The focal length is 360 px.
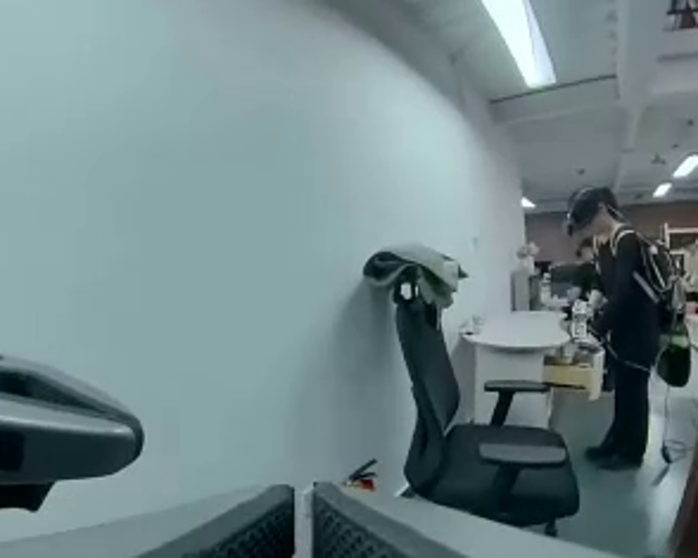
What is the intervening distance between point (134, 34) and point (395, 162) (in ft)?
3.84

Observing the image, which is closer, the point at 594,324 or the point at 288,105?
the point at 288,105

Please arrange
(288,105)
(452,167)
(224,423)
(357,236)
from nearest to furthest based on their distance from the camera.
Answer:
(224,423)
(288,105)
(357,236)
(452,167)

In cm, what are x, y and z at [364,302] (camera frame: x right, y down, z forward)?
(5.9, 8.9, 135.2)

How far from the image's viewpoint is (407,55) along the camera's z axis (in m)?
1.84

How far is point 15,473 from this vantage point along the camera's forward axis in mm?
93

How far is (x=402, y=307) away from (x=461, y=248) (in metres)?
1.21

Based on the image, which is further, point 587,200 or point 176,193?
point 587,200

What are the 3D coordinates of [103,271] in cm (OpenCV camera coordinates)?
(-51.6, -2.2, 65.4)

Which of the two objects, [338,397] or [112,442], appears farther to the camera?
[338,397]

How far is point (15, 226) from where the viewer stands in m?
0.52

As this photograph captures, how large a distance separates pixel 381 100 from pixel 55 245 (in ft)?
4.70

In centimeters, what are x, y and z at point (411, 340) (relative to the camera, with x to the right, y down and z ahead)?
(19.6, 18.9, 109.9)

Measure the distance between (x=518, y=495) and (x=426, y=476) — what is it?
11.84 inches

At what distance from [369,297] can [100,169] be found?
0.99 meters

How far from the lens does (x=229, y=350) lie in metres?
0.89

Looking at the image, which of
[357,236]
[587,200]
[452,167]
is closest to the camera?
[357,236]

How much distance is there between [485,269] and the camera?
8.420 ft

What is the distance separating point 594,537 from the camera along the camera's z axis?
1176mm

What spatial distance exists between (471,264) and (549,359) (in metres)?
0.84

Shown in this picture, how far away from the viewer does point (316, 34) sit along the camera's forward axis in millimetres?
1245

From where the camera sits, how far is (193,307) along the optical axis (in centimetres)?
81.6

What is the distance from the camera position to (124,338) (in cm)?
68.0
